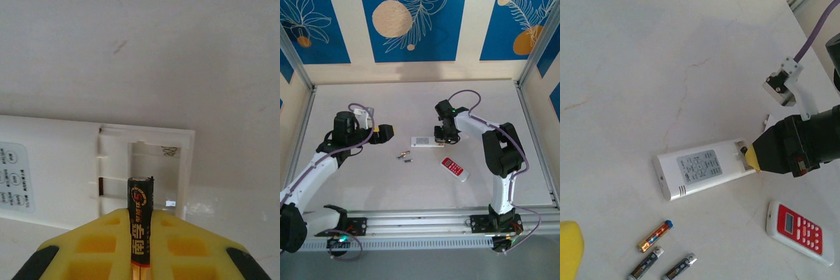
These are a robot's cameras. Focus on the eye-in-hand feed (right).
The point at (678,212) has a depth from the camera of 30.9 cm.
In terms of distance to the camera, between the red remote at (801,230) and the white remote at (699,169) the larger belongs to the red remote.
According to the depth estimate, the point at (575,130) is 28.3 cm from the camera.
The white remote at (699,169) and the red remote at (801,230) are 18.4 cm apart.
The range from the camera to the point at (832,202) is 47.5 cm.
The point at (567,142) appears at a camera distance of 27.4 cm.
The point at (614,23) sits 37.0 cm from the camera.
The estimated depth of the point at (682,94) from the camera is 38.5 cm.
